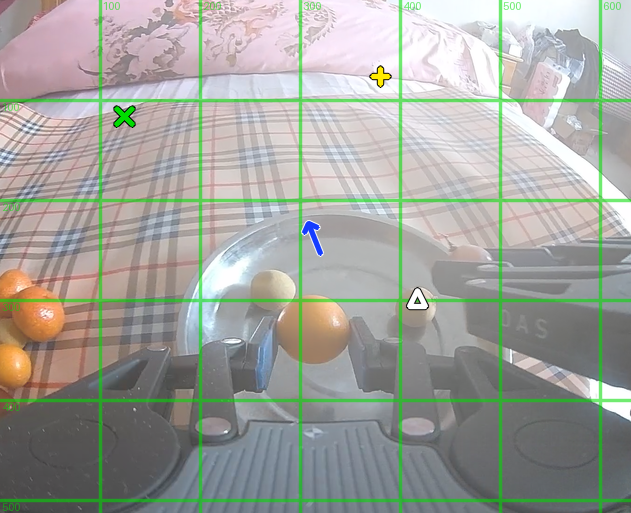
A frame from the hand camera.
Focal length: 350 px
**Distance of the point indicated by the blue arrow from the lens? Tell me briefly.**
278 millimeters.

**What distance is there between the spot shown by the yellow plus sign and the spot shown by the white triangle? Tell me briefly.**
Close to 708 millimeters.

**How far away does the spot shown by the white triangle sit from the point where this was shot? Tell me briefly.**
Somewhere near 229 millimeters.

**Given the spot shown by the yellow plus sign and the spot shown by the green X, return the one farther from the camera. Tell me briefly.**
The spot shown by the yellow plus sign.

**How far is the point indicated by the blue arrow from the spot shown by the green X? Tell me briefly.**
Roughly 411 millimeters.

